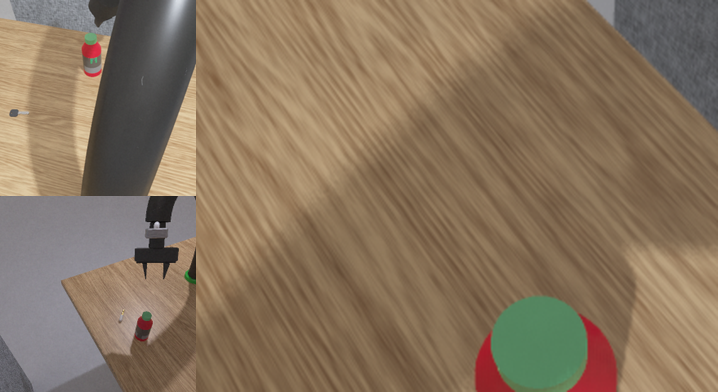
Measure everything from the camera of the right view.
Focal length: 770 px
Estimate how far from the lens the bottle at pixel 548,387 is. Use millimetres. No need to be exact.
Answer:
229 millimetres
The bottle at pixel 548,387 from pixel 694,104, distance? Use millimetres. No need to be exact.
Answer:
1012 millimetres
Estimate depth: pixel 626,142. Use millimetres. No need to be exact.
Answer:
403 millimetres
